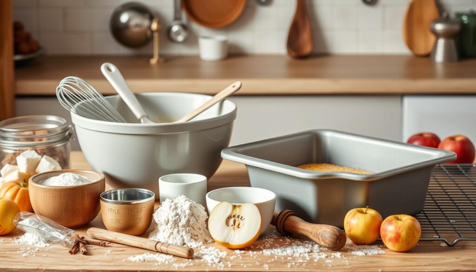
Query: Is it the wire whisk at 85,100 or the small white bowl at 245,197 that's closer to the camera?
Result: the small white bowl
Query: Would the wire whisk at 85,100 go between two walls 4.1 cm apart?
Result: no
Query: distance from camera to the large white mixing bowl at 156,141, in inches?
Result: about 63.0 in
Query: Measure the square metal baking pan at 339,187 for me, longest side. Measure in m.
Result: about 0.385 m
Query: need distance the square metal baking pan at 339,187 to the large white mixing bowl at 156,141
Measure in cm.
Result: about 34.2 cm
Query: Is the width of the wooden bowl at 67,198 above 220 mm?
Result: no
